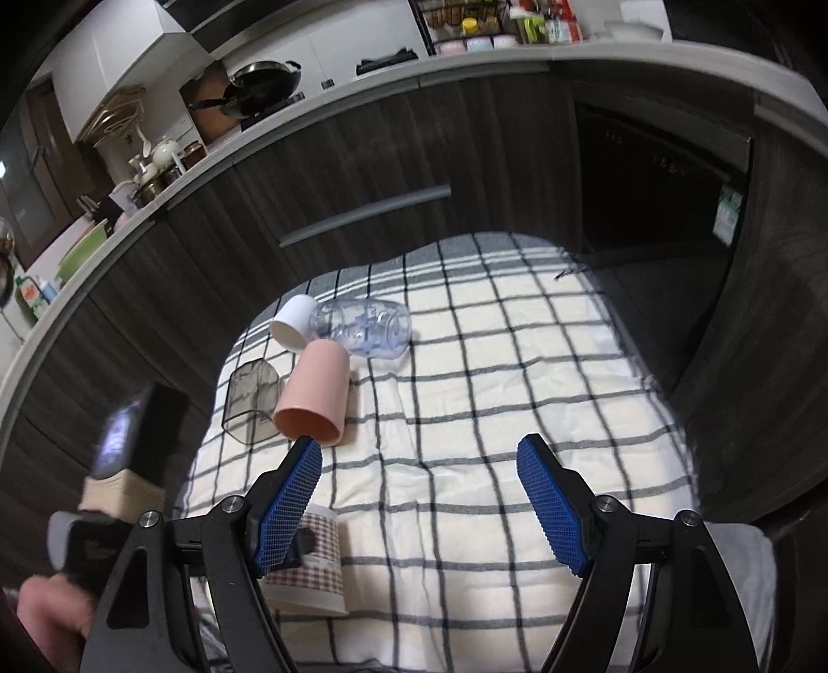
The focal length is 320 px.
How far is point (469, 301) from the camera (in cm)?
41.6
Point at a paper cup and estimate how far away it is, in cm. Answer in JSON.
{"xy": [309, 589], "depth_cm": 17.4}
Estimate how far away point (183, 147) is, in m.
1.002
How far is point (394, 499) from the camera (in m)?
0.270
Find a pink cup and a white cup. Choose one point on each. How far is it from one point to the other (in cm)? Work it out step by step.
Pink cup: pixel (311, 405), depth ≈ 28.6 cm
White cup: pixel (289, 328), depth ≈ 40.5 cm
Difference across the image ≈ 11.2 cm
Depth difference = 40.5 − 28.6 = 11.9 cm
Distance = √(difference across the image² + depth difference²) = √(11.2² + 11.9²) = 16.3 cm
